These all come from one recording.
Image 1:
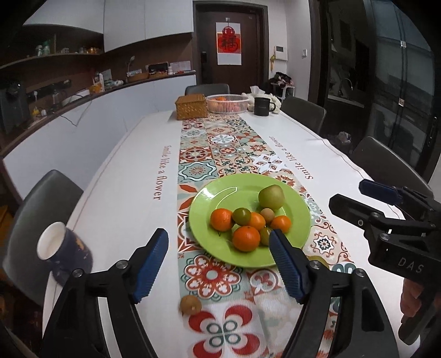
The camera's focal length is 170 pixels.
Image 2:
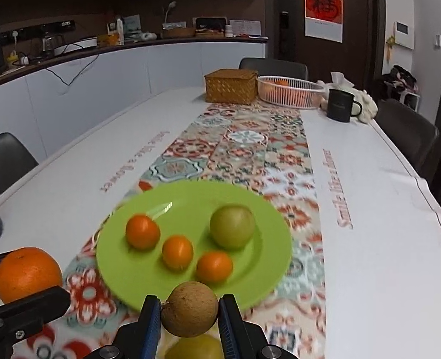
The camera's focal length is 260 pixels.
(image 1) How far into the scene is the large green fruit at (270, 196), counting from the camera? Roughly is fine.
287 mm.
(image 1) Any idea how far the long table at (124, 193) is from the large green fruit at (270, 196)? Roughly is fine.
338 mm.
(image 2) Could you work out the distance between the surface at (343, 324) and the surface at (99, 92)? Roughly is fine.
1579 mm.
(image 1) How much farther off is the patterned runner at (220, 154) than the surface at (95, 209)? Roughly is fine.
165 mm.
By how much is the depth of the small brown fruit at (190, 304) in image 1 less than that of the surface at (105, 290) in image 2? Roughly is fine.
67 mm.
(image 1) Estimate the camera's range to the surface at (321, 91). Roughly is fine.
1450 mm.
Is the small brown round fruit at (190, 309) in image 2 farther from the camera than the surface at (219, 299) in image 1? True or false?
False.
